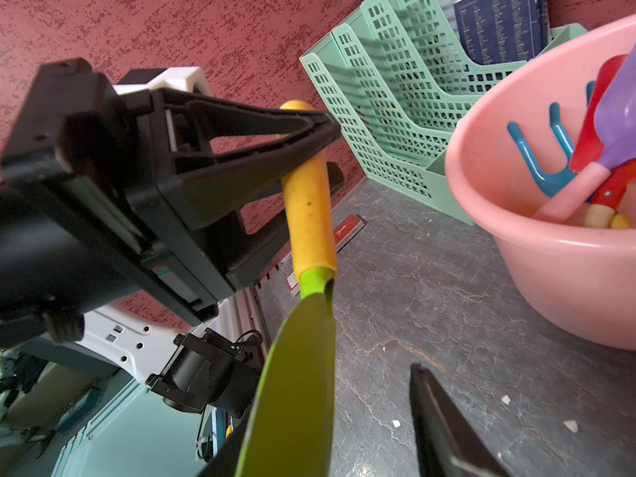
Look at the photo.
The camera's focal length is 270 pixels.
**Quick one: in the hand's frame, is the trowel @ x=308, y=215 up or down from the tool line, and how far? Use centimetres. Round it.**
up 4

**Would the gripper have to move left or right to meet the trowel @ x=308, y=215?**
left

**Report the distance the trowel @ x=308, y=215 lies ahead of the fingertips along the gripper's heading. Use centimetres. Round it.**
4

